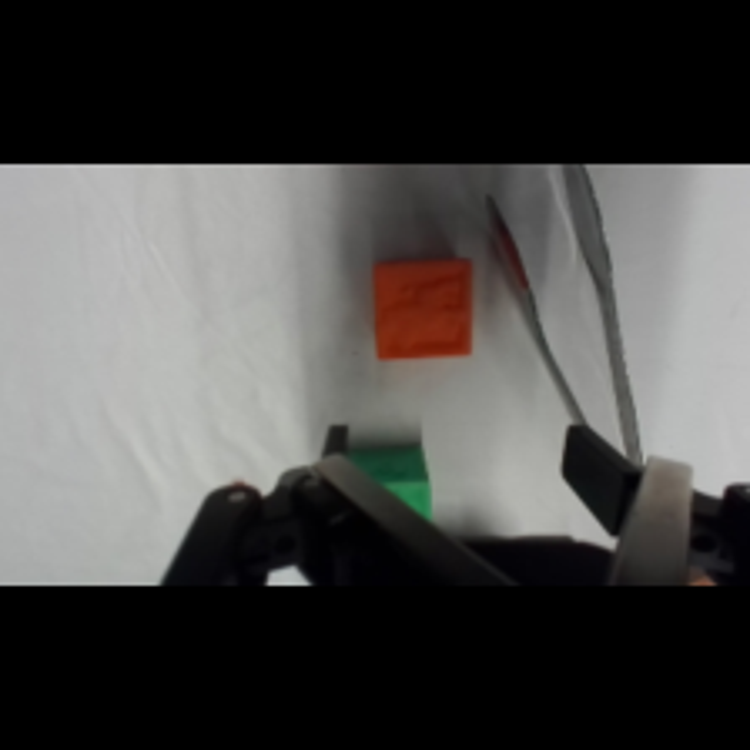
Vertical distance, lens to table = 28.5 cm
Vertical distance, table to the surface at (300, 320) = 0.0 cm
